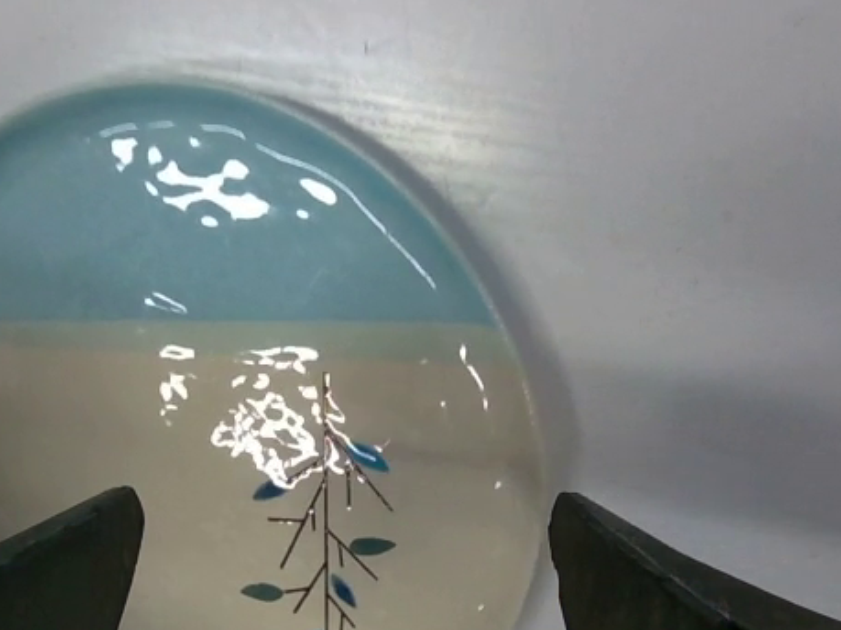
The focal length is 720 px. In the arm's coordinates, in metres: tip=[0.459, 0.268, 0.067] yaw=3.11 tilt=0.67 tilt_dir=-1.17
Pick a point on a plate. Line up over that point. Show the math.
Plate: at (173, 293)
Where the gripper would land: (403, 446)
Offset right in the image ≈ -0.065 m
Offset up in the image ≈ 0.038 m
Image right, in the arm's axes = (cos(yaw), sin(yaw)) = (cos(3.11), sin(3.11)) = (-1.000, 0.032)
Image up, in the arm's axes = (-sin(yaw), cos(yaw)) = (-0.032, -1.000)
Move = offset right × image right + offset up × image up = -0.065 × (-1.000, 0.032) + 0.038 × (-0.032, -1.000) = (0.064, -0.040) m
Target = tip + move = (0.459, 0.268) + (0.064, -0.040) = (0.523, 0.228) m
Distance to move = √(0.064² + (-0.040)²) = 0.075 m
Lined up already (within 0.02 m)? 0.075 ≥ 0.02, so no
